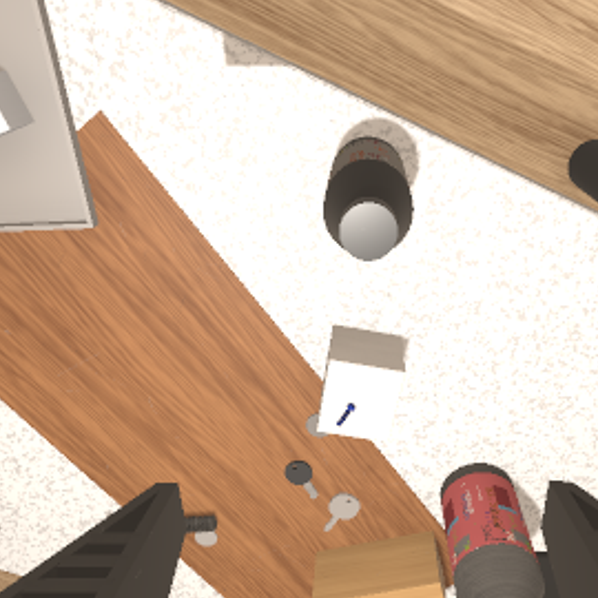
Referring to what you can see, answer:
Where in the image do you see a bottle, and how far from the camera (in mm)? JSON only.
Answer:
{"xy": [368, 193], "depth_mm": 362}

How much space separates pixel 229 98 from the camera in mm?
475

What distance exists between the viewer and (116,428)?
0.576 metres

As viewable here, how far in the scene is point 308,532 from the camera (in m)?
0.600

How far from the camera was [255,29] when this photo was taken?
49.97 inches

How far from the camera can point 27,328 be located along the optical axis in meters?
0.549

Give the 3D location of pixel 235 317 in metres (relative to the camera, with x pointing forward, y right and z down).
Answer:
(0.529, -0.048, 0.018)

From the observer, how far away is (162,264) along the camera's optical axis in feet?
1.704

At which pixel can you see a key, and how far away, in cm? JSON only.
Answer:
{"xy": [302, 477], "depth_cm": 57.4}

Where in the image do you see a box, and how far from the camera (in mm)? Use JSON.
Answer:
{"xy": [362, 384], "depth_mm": 467}

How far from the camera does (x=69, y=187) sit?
503mm

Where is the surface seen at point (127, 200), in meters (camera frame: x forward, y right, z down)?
(0.505, -0.120, -0.065)

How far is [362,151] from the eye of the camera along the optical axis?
1.372 ft
